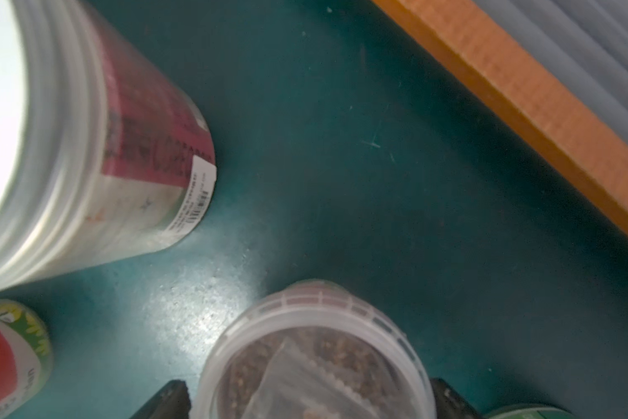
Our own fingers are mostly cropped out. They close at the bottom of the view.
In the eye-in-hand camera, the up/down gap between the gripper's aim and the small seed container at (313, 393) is 17 millimeters up.
